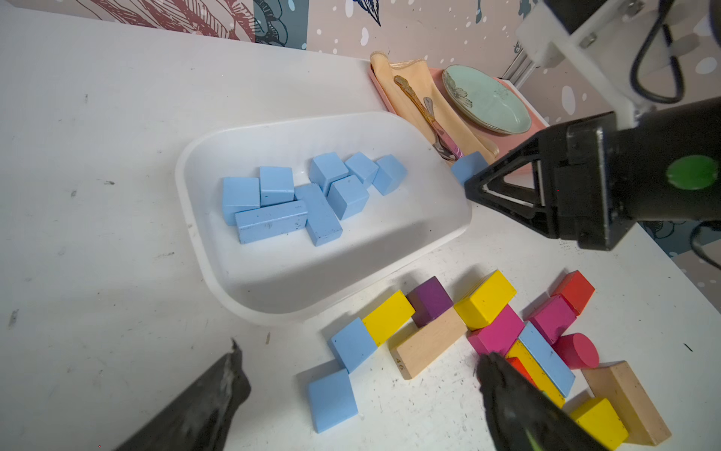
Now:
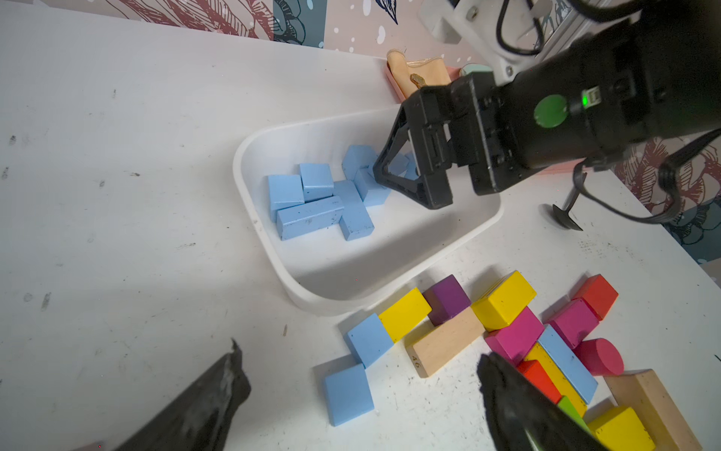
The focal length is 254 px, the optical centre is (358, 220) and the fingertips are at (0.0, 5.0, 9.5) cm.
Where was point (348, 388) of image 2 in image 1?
[332, 393]
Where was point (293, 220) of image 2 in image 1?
[249, 224]
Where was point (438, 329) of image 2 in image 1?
[421, 330]
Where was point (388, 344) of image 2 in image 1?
[371, 348]
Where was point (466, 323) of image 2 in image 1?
[449, 324]
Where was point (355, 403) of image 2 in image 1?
[339, 408]
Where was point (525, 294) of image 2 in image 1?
[506, 293]
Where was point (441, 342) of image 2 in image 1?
[425, 343]
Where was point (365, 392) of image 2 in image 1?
[349, 397]
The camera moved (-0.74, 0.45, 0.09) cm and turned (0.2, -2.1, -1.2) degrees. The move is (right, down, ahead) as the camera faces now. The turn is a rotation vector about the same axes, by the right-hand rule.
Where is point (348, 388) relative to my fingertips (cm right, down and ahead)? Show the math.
Match in image 1: (332, 393)
Lens distortion: small
With the camera's turn undone = (332, 393) rotated by (-0.2, 2.1, 1.2) degrees = (338, 393)
Shift in x = 338 - 348 = -10 px
Pixels from centre = 338 - 358 = -20 px
Depth = (focal length * move right - pixels from centre * move ahead) / shift = (254 * (-0.74) - (-20) * 0.09) / (-10) = (-187.96 - (-1.8)) / (-10) = -186.16 / (-10) = 18.6 cm
Right of the camera: about -0.8 cm
Down from the camera: about 11.5 cm
From the fingertips = (right, down, depth) - fingertips = (-0.8, 11.5, 18.6) - (0.0, 5.0, 9.5) = (-0.8, 6.5, 9.1) cm
Between the fingers? no
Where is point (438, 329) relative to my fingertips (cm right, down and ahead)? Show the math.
Match in image 1: (421, 330)
Lens distortion: small
With the camera's turn undone = (421, 330) rotated by (-0.2, 2.1, 1.2) degrees = (429, 334)
Shift in x = 429 - 438 = -9 px, too small to triangulate
Depth: about 22.2 cm
Right of the camera: about 7.0 cm
Down from the camera: about 8.9 cm
From the fingertips = (right, down, depth) - fingertips = (7.0, 8.9, 22.2) - (0.0, 5.0, 9.5) = (7.0, 3.9, 12.7) cm
Between the fingers? no
